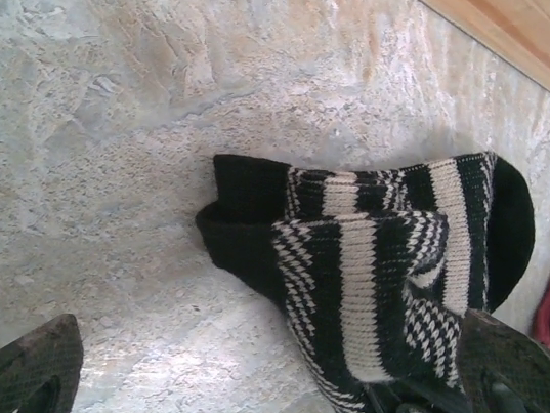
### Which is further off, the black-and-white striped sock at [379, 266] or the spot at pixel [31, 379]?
the black-and-white striped sock at [379, 266]

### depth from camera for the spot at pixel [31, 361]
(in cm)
7.5 cm

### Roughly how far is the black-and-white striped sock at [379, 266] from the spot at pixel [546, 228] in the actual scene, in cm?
19.5 cm

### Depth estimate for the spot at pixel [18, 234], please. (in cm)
10.8 cm

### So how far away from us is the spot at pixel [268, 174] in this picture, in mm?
130 mm

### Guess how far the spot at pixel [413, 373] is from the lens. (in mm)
126 mm

